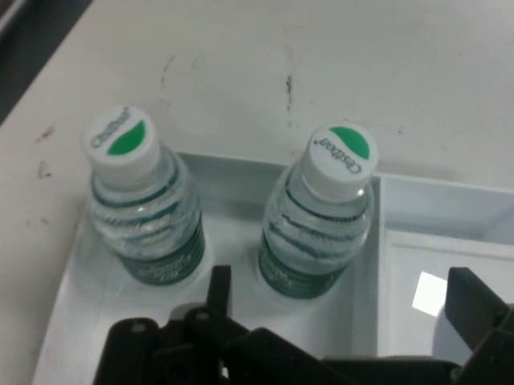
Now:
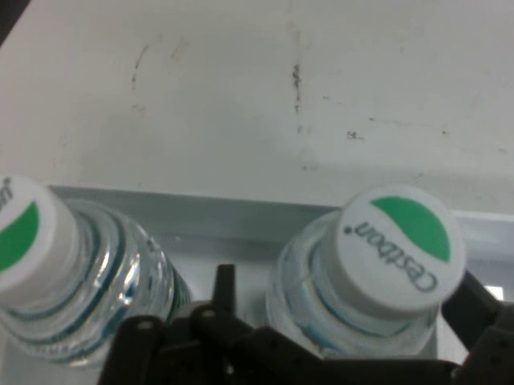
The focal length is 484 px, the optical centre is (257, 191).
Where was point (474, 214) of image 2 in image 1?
[410, 178]
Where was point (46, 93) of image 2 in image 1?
[92, 88]
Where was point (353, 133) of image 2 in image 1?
hidden
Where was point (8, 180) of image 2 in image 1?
[126, 108]
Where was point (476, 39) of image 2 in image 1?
[428, 64]
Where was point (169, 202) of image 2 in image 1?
[193, 162]
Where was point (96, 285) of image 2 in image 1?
[165, 182]
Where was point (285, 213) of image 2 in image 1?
[277, 175]
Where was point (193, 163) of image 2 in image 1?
[206, 145]
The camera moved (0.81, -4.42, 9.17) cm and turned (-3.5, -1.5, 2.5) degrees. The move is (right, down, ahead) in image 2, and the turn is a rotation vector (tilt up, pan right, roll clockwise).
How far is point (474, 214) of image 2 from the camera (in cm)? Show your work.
In image 1: (410, 178)
Lens distortion: small
With the camera's turn undone = (410, 178) rotated by (3.5, 1.5, -2.5) degrees = (423, 141)
Shift in y = 141 − 214 = -73 px
Pixels from centre = 141 − 191 = -50 px
Depth = (focal length × move down − pixels from centre × move ahead) ÷ shift = (484 × (-4.42) − (-50) × 9.17) ÷ (-73) = (-2139.28 − (-458.5)) ÷ (-73) = -1680.78 ÷ (-73) = 23.0 cm
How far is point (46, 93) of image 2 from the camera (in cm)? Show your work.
In image 1: (92, 88)
Lens distortion: small
With the camera's turn undone = (92, 88) rotated by (3.5, 1.5, -2.5) degrees = (99, 65)
Shift in x = 99 − 46 = 53 px
Pixels from centre = 99 − 257 = -158 px
Depth = (focal length × move right − pixels from centre × move ahead) ÷ shift = (484 × 0.81 − (-158) × 9.17) ÷ 53 = (392.04 − (-1448.86)) ÷ 53 = 1840.9 ÷ 53 = 34.7 cm
